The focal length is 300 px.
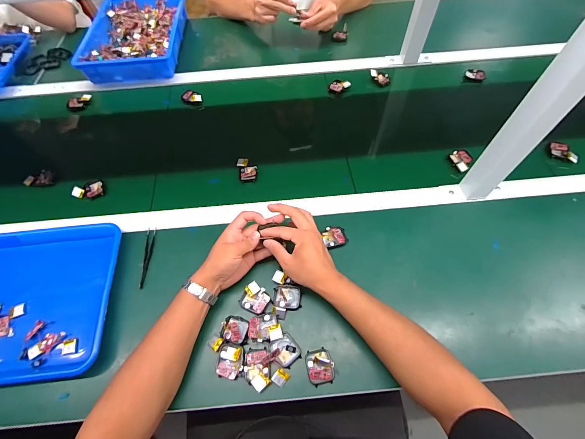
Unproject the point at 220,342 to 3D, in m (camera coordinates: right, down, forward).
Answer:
(-0.110, 0.187, 0.450)

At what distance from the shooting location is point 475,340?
44.6 centimetres

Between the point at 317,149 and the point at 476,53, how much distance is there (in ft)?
1.89

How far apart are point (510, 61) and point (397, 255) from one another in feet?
1.80

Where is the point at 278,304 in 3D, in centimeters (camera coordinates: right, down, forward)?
(-2.3, 13.7, 47.6)

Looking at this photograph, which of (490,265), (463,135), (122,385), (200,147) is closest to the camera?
(122,385)

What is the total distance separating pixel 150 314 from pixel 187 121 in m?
0.87

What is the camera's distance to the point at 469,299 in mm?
482

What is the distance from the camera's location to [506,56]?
0.68m

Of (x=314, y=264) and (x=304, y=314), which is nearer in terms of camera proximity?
(x=314, y=264)

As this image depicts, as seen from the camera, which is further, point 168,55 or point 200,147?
point 200,147

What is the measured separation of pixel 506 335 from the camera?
1.462 ft

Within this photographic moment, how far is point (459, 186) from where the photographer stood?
1.885 feet

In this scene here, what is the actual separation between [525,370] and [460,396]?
0.15 metres

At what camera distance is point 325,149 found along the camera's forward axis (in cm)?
113.6

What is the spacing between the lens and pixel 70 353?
17.73 inches

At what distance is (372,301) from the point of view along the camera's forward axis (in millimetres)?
421

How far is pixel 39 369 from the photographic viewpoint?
0.44 meters

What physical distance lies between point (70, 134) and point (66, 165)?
18.9 cm

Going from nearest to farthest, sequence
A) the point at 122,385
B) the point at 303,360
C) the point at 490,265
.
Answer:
1. the point at 122,385
2. the point at 303,360
3. the point at 490,265

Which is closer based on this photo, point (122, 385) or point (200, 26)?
point (122, 385)

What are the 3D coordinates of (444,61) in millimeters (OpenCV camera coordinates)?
(386, -401, 754)

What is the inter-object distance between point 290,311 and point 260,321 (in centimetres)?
5.1
